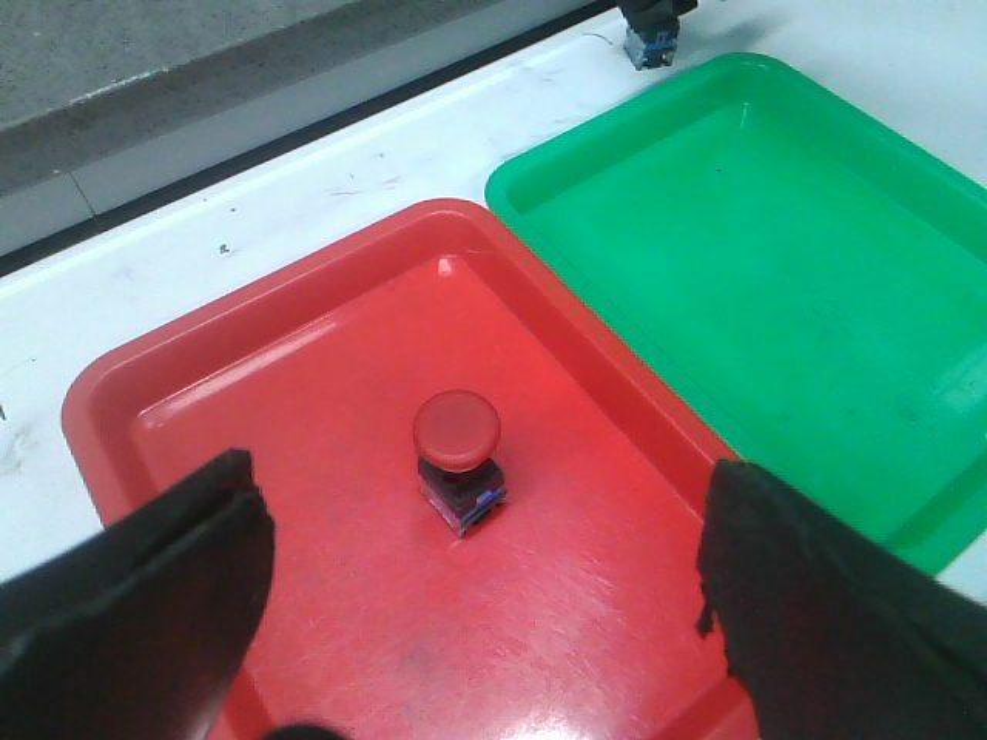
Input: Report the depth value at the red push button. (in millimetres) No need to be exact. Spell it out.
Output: Three hundred seventeen millimetres
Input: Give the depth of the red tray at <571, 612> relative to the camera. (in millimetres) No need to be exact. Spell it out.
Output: Three hundred forty-nine millimetres
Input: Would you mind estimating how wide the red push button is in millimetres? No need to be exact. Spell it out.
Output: Thirty-seven millimetres
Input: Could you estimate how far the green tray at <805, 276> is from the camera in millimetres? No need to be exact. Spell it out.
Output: Four hundred sixty-eight millimetres
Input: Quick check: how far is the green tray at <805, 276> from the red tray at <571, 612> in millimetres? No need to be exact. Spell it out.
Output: Two hundred fifty-six millimetres
